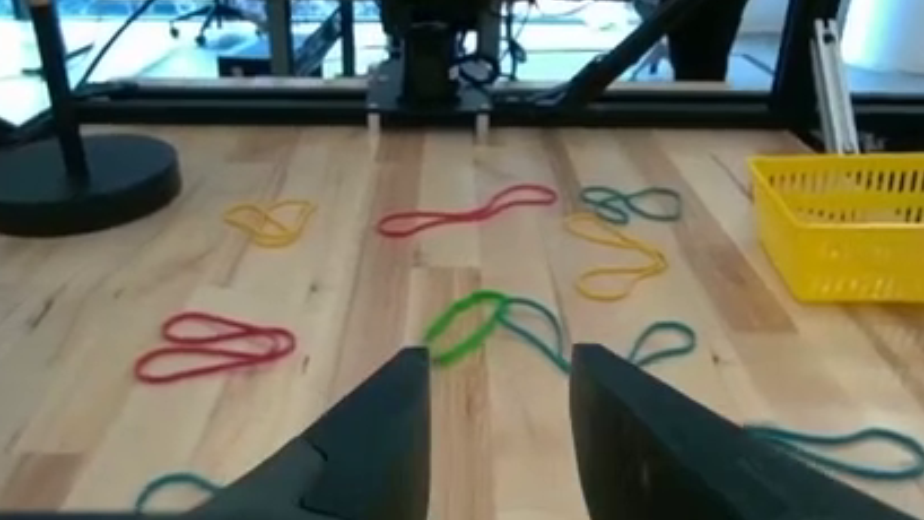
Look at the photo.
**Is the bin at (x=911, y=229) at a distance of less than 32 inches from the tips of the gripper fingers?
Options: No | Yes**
Yes

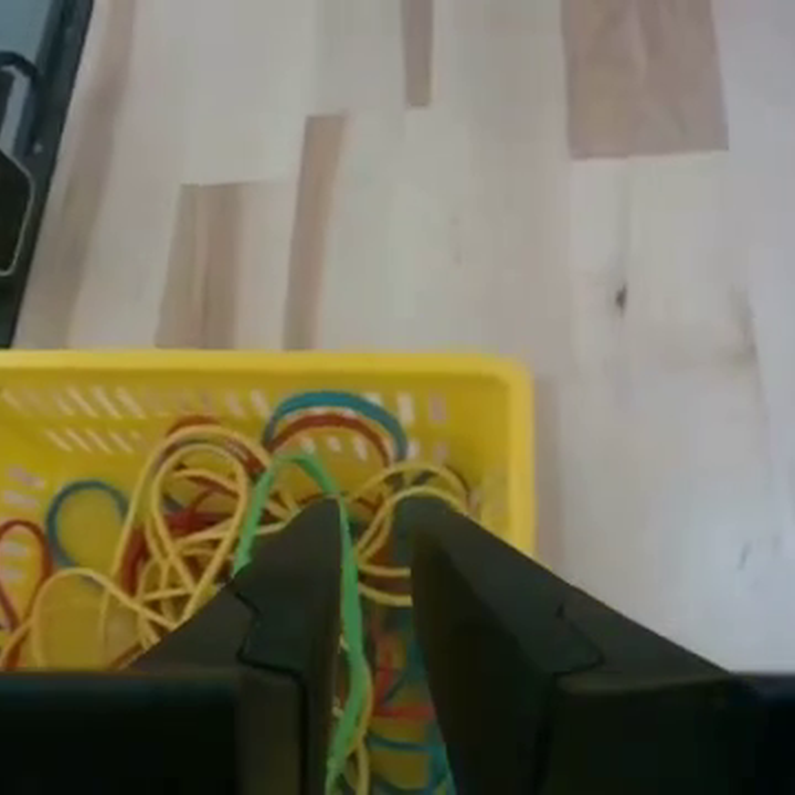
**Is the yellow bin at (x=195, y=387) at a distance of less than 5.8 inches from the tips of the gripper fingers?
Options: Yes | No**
Yes

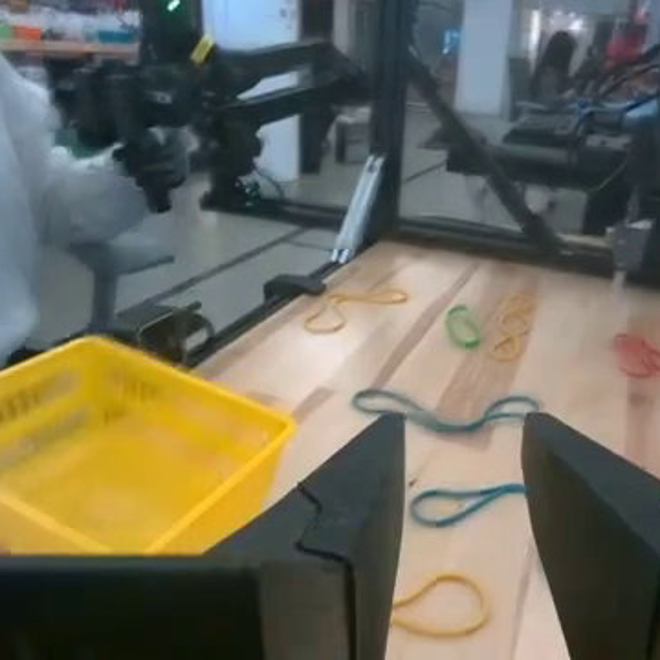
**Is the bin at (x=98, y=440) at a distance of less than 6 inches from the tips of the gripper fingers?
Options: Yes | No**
No

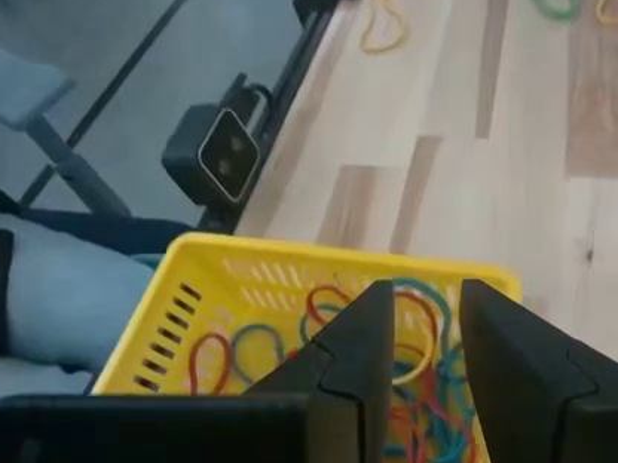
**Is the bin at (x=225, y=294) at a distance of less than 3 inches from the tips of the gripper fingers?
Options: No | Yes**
No

